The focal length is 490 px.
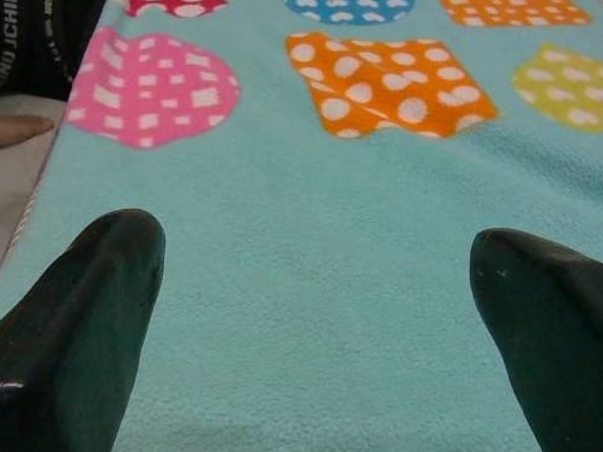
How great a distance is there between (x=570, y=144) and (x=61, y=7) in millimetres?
919

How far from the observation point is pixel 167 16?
40.5 centimetres

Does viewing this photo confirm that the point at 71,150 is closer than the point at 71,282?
No

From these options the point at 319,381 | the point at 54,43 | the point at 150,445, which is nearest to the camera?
the point at 150,445

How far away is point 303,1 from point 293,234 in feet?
0.980

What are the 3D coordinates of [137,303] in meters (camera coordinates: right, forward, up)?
(-0.030, 0.086, -0.014)

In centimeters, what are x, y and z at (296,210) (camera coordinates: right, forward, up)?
(-0.3, 26.0, 0.9)

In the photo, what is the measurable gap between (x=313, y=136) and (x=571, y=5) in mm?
364

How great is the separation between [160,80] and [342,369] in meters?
0.243

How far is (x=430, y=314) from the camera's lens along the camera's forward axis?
22.2 centimetres

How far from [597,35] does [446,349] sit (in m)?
0.389

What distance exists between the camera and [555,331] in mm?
74

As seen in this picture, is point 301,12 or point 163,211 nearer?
point 163,211

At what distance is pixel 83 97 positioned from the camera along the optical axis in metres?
0.308

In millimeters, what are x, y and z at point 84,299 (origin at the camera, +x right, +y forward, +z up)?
(-30, 66, -10)

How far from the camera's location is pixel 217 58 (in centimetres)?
36.4

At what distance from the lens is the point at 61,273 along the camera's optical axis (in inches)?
2.79

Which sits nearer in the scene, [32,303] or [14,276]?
[32,303]

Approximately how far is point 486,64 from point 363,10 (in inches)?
5.08

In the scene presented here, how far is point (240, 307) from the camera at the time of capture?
21.7 cm

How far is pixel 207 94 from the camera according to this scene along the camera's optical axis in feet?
1.082

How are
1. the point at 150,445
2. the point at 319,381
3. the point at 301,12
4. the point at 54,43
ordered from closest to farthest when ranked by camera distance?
the point at 150,445, the point at 319,381, the point at 301,12, the point at 54,43

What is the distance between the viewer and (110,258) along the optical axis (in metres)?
0.076
